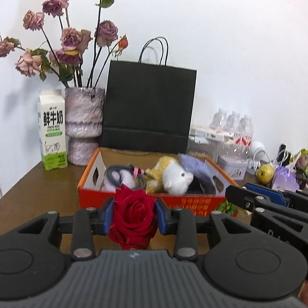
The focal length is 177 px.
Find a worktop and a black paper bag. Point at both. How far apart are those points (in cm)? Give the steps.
Worktop: pixel (41, 185), depth ≈ 40.4 cm
Black paper bag: pixel (150, 104), depth ≈ 48.2 cm
Difference in the image plane ≈ 35.9 cm
Depth difference = 48.2 − 40.4 = 7.8 cm
Distance = √(difference in the image plane² + depth difference²) = √(35.9² + 7.8²) = 36.7 cm
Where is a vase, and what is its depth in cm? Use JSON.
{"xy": [84, 123], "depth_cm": 48.3}
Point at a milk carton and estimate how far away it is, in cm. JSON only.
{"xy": [52, 130], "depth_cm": 45.6}
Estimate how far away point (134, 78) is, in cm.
46.0
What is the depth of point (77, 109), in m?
0.47
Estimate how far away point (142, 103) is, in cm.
48.3
